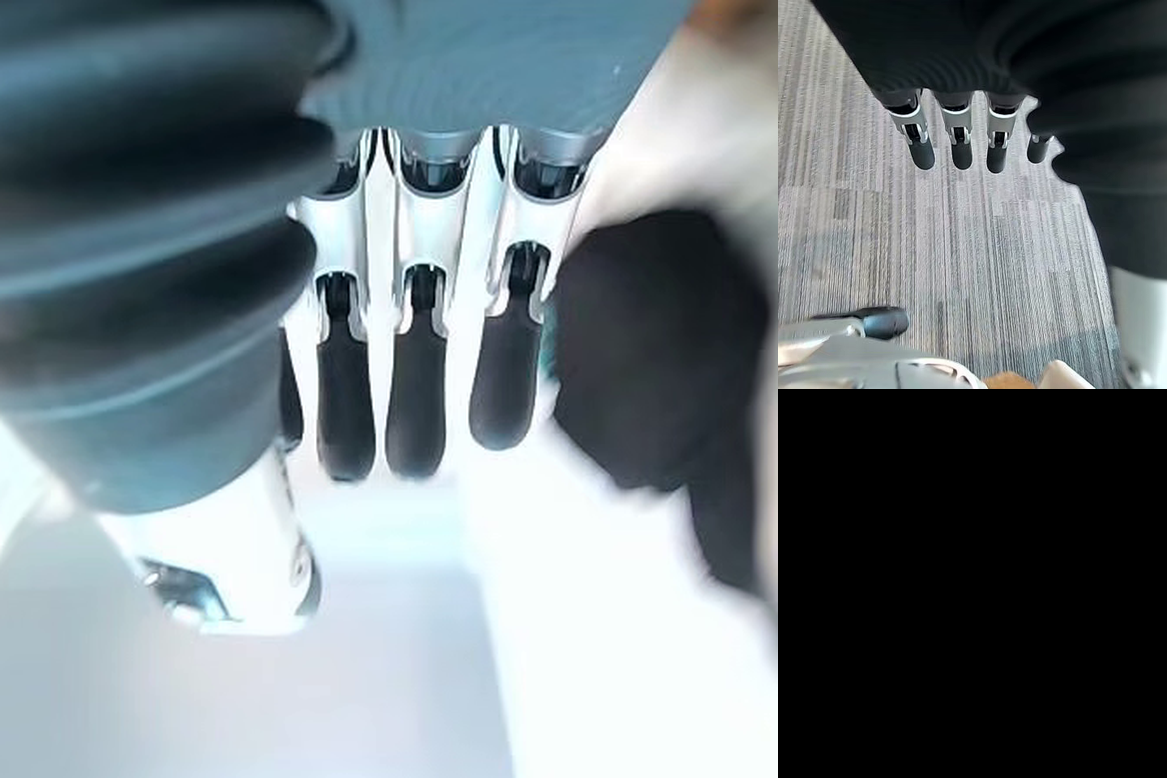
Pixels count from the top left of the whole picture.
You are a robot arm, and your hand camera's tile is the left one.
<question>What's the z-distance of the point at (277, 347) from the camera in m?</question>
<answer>0.078</answer>
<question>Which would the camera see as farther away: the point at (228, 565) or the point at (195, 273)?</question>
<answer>point at (228, 565)</answer>
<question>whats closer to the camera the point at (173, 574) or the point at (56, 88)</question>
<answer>point at (56, 88)</answer>
